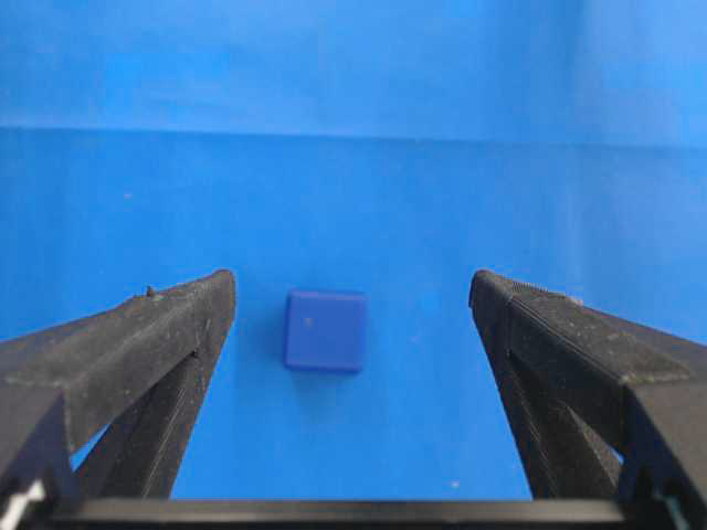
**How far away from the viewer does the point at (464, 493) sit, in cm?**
Close to 36.2 centimeters.

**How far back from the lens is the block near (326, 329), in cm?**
33.7 centimeters or so.

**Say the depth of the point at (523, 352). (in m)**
Roughly 0.129 meters from the viewpoint.

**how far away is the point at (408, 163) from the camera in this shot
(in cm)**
Roughly 39.5 centimeters.

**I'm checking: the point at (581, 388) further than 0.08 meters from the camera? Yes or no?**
yes

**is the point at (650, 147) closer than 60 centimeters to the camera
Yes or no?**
yes

